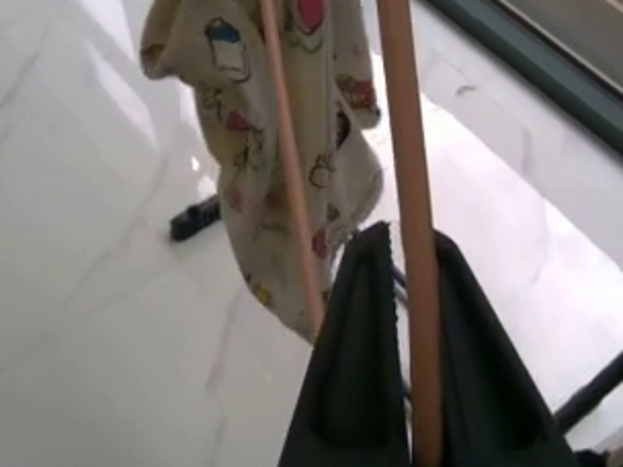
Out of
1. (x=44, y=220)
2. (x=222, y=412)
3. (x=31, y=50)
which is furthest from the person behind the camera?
(x=31, y=50)

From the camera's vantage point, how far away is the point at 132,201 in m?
1.347

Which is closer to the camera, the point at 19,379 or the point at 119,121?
the point at 19,379

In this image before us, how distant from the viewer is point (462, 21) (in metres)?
1.635

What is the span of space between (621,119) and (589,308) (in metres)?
0.458

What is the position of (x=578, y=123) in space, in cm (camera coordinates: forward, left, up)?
(148.6, -61.0, 24.9)

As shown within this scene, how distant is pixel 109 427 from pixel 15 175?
1.895ft

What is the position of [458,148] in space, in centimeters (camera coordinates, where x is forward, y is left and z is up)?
(144.3, -32.3, 18.5)

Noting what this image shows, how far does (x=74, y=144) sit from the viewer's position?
1419 millimetres

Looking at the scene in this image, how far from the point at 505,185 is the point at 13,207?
3.276 feet

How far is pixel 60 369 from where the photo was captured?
1155mm

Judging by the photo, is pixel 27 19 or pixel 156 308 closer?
pixel 156 308

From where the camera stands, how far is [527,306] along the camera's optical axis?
4.064ft

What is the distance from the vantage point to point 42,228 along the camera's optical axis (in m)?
1.308

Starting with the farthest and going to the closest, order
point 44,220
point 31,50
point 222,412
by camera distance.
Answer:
1. point 31,50
2. point 44,220
3. point 222,412

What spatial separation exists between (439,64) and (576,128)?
1.150ft

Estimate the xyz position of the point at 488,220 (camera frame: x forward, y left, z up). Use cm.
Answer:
(134.3, -36.5, 2.7)

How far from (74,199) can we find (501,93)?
0.963 meters

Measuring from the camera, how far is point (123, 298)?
1233 millimetres

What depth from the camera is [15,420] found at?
110.6cm

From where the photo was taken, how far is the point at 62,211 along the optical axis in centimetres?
133.0

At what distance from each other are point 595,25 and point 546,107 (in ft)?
0.657
